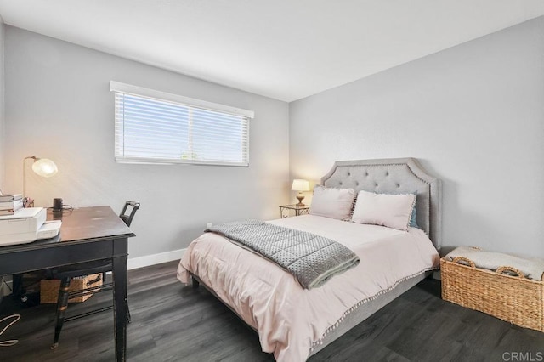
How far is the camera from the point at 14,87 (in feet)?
7.36

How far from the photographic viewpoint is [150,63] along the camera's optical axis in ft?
9.55

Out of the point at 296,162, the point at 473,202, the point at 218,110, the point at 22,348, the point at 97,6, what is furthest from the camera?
the point at 296,162

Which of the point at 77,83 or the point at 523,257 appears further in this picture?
the point at 77,83

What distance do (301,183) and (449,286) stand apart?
87.3 inches

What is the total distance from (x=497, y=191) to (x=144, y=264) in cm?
389

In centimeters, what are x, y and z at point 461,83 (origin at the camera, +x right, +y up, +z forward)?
(197, 101, 247)

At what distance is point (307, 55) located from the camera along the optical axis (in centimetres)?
269

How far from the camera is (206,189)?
3.43m

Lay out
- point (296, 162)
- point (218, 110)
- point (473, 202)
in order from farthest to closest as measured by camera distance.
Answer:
point (296, 162), point (218, 110), point (473, 202)

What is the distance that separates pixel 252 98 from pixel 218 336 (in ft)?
11.0

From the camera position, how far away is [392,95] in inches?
119

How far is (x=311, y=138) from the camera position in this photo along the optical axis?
160 inches

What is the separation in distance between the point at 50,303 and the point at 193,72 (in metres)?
2.88

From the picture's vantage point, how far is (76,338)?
5.45ft

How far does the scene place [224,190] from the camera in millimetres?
3619

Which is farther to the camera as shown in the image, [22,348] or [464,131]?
[464,131]

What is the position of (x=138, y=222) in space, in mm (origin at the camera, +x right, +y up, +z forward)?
(-1622, -503, 2895)

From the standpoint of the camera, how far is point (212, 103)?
345 centimetres

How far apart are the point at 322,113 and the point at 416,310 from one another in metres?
2.91

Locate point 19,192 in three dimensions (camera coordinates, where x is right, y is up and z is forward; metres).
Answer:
(-2.42, -0.11, 2.28)

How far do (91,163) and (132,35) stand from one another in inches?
55.5

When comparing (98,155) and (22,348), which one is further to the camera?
(98,155)
